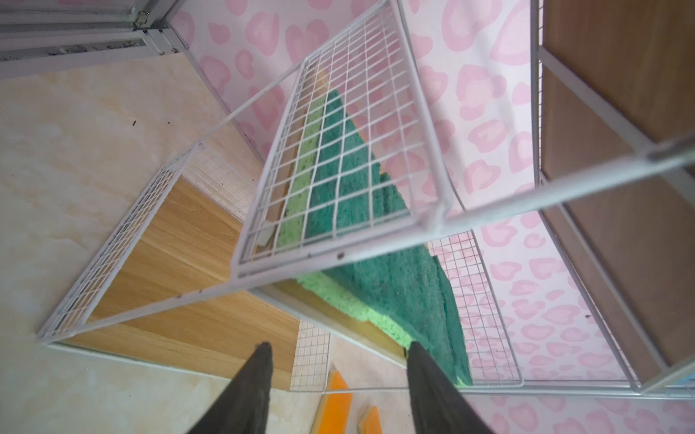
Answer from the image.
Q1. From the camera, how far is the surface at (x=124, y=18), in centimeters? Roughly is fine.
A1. 35 centimeters

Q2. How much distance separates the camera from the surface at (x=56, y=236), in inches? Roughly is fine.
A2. 9 inches

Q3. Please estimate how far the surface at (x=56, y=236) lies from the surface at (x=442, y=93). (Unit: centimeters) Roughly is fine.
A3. 49 centimeters

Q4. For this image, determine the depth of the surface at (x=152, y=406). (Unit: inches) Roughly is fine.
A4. 10 inches

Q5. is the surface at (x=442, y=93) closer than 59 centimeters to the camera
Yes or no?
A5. yes

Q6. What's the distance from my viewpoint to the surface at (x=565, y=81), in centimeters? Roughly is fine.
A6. 17 centimeters

